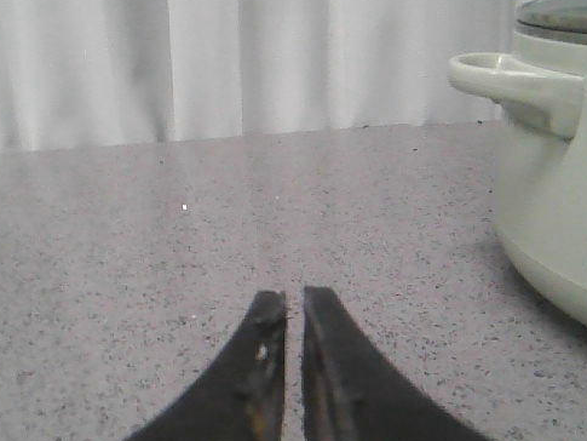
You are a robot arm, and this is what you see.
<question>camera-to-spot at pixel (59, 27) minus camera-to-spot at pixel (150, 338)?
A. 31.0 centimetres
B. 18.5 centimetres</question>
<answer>A.</answer>
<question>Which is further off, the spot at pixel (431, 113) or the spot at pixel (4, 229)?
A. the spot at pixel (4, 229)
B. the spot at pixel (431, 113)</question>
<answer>B.</answer>
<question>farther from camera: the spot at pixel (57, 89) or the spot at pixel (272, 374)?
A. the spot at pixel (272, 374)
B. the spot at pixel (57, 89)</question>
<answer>B.</answer>
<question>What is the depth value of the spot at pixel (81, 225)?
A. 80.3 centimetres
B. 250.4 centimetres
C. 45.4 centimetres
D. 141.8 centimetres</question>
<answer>C.</answer>
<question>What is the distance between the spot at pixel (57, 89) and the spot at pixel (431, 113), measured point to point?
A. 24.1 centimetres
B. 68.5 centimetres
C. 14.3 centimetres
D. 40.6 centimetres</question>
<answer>D.</answer>
